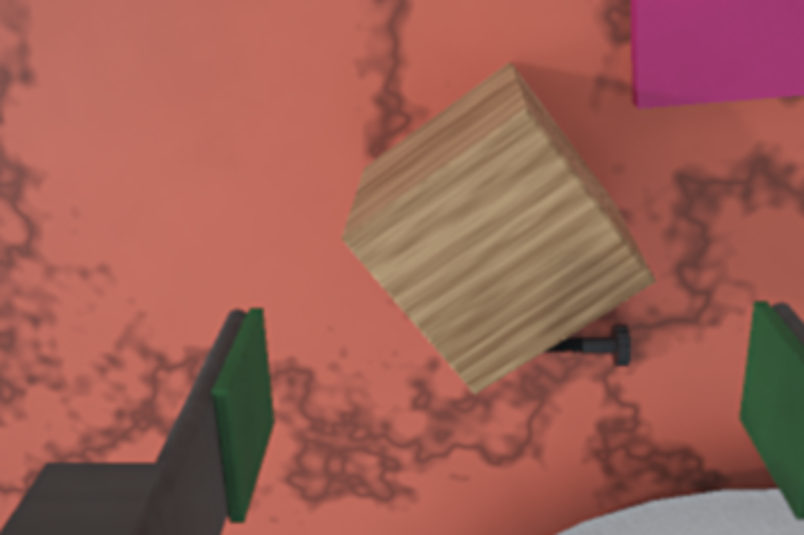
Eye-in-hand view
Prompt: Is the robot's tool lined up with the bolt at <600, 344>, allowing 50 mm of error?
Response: no

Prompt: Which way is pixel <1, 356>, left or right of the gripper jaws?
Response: left

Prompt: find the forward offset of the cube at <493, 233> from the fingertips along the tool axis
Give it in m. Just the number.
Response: 0.046

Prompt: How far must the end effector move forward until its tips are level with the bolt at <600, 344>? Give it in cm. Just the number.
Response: 8.6

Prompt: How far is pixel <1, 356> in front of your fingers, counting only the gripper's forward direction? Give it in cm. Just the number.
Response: 9.7

